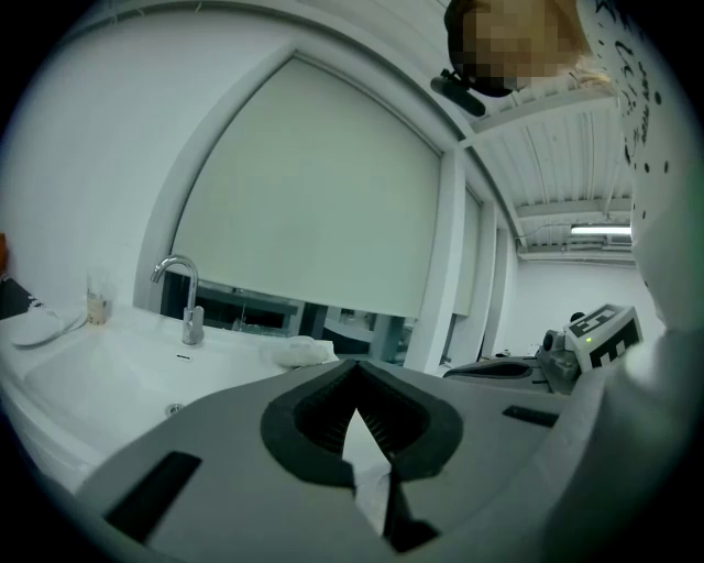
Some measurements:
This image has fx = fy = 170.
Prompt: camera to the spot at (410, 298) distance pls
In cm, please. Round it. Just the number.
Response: 116

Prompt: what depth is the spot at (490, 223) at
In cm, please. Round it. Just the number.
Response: 171

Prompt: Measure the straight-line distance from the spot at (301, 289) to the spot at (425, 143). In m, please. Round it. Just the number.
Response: 1.63

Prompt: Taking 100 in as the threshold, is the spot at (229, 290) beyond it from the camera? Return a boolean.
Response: False

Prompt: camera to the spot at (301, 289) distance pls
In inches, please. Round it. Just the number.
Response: 30

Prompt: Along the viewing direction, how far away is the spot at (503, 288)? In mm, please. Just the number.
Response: 2063

